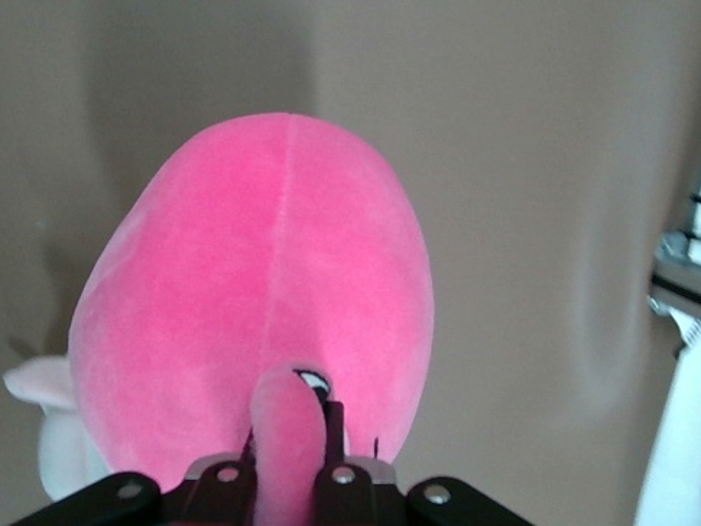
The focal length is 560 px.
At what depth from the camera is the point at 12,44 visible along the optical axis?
1.268 feet

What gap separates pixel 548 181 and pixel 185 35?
1.071ft

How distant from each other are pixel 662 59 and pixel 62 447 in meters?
0.55

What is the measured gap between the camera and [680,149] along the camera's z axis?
0.52 metres

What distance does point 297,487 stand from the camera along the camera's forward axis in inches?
4.66

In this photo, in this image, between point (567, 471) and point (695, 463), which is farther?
point (695, 463)

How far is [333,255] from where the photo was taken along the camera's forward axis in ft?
0.64

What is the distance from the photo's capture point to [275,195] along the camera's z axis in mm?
201

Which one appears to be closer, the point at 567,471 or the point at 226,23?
the point at 226,23

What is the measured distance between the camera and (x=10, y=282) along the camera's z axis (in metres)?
0.43

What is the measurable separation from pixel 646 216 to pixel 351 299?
1.451 ft

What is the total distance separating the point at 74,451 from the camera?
321 mm

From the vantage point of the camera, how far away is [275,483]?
12.0 cm

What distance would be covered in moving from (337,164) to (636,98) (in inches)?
15.58

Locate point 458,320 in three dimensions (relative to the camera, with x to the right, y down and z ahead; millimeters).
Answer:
(99, 52, 519)

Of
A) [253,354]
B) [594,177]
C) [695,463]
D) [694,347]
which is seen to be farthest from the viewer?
[695,463]

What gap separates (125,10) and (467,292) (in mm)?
362

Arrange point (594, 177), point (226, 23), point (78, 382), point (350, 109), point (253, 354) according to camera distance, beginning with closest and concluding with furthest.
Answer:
1. point (253, 354)
2. point (78, 382)
3. point (226, 23)
4. point (350, 109)
5. point (594, 177)

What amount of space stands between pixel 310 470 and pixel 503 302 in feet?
1.40

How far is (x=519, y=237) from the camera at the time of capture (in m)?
0.51

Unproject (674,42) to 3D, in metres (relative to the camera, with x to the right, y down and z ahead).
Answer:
(0.282, -0.192, 0.486)

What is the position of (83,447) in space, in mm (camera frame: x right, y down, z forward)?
(-155, 107, 322)

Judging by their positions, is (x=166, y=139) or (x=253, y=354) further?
(x=166, y=139)
